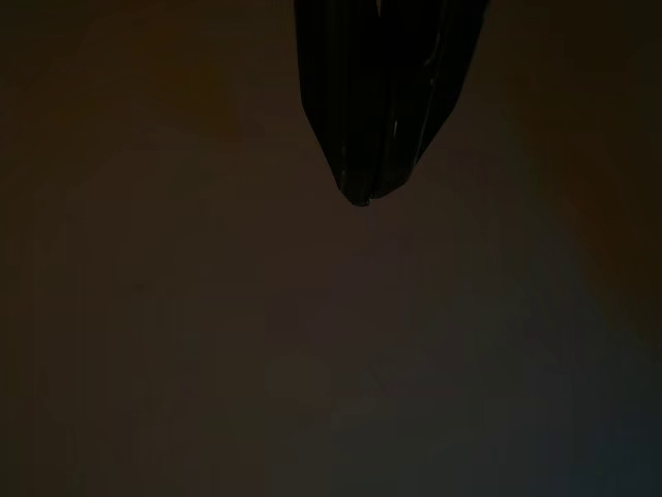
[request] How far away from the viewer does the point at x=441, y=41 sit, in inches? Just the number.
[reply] 2.5
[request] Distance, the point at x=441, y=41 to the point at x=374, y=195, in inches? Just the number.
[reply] 1.5
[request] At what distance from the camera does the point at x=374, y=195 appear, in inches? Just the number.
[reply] 3.8
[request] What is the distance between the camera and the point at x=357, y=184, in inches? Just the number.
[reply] 3.6
